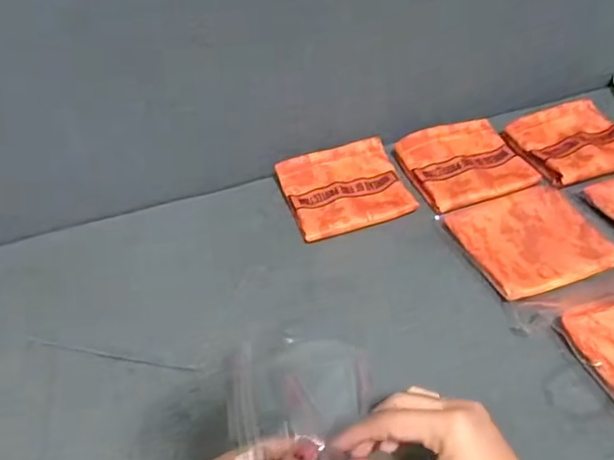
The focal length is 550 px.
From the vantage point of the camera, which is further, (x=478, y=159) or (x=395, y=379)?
(x=478, y=159)

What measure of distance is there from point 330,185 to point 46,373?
1.078 ft

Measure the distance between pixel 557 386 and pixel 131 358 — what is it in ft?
1.127

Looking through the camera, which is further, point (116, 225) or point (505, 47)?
point (505, 47)

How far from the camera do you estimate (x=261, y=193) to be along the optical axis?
0.627 metres

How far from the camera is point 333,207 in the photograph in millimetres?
582

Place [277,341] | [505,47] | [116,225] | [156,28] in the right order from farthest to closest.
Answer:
[156,28] → [505,47] → [116,225] → [277,341]

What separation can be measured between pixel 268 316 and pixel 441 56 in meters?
0.427

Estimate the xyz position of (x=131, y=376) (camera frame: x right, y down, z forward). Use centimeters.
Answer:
(-14.5, 12.1, 45.6)

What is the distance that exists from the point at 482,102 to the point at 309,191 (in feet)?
0.874

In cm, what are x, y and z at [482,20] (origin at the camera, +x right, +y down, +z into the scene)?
(21.4, -25.5, 66.8)

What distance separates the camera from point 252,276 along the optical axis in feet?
1.723

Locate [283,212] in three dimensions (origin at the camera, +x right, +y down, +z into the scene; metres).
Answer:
(-0.025, -0.019, 0.599)

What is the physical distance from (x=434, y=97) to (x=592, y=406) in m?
0.447

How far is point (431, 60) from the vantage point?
0.713 metres

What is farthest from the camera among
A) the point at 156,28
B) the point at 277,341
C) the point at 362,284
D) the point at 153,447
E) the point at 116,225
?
the point at 156,28

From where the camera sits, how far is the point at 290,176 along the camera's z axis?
61.3cm

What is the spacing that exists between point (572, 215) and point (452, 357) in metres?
0.211

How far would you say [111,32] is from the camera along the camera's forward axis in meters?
0.779

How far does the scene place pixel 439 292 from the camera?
49.2 cm

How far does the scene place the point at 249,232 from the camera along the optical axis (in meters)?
0.571

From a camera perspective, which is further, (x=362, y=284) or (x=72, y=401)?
(x=362, y=284)

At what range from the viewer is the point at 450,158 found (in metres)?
0.627
